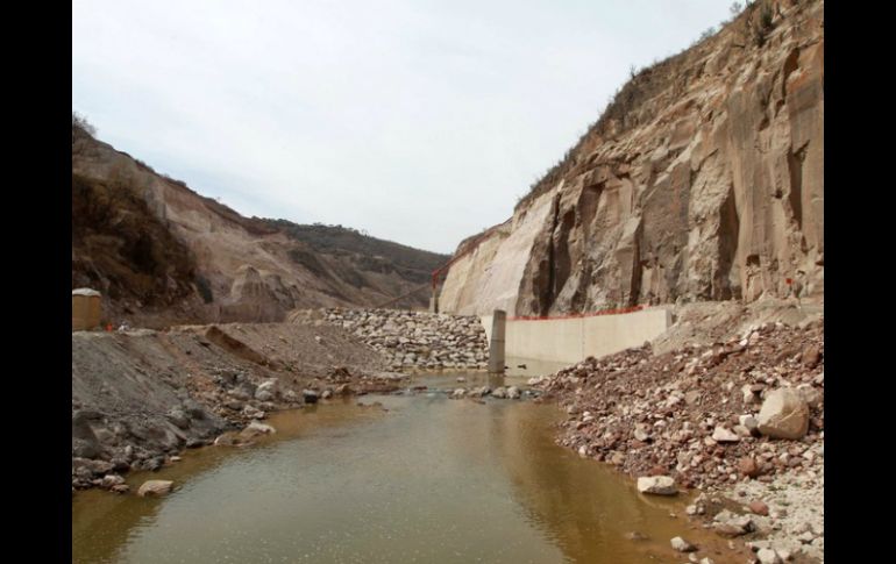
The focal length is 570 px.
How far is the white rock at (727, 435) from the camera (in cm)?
729.7
